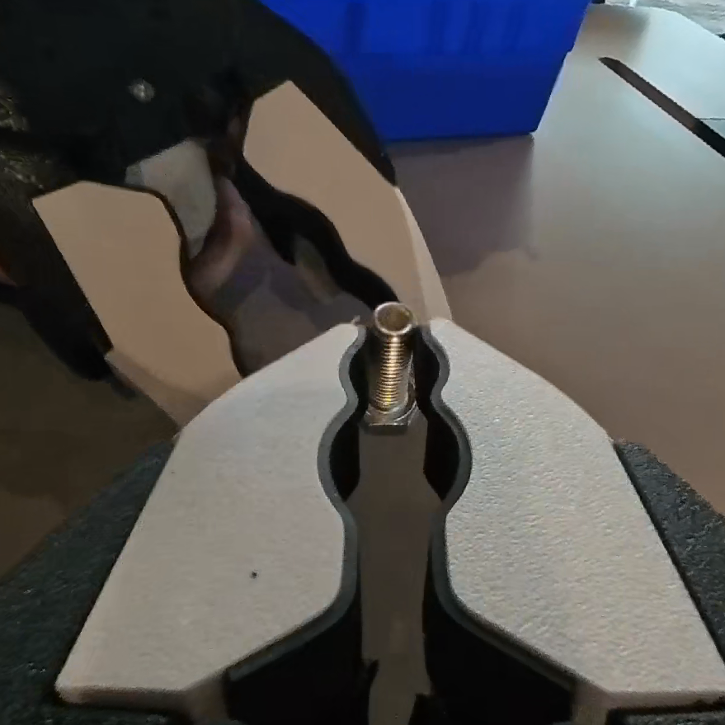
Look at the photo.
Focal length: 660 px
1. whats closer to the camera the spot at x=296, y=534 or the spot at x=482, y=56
The spot at x=296, y=534
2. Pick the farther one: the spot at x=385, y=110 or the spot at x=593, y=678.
The spot at x=385, y=110
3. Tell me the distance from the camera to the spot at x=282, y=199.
17.5cm
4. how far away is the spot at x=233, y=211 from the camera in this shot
22.2cm
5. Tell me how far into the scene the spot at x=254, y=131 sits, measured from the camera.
17.7cm
